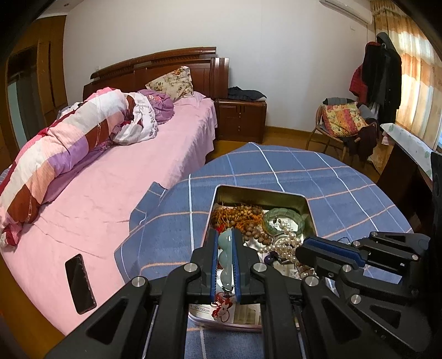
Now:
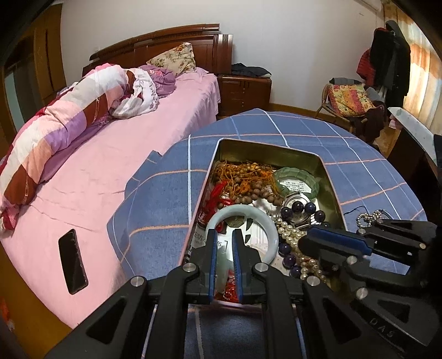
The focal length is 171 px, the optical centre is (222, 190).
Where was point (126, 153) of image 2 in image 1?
[128, 182]
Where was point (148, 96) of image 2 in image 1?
[148, 123]
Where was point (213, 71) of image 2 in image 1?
[210, 95]
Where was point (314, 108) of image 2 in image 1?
[308, 129]
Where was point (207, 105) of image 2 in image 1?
[204, 132]
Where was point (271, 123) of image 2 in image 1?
[264, 160]
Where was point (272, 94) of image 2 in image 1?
[267, 117]
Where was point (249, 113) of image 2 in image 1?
[244, 150]
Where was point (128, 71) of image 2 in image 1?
[128, 96]
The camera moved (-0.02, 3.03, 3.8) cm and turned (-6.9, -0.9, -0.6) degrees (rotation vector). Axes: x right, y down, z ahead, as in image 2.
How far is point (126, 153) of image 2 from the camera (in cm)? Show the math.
Match in image 1: (128, 182)
Lens distortion: too large to triangulate
Depth ≈ 51.9 cm
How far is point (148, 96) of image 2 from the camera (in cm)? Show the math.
Match in image 1: (148, 123)
Lens distortion: too large to triangulate
Depth ≈ 76.9 cm
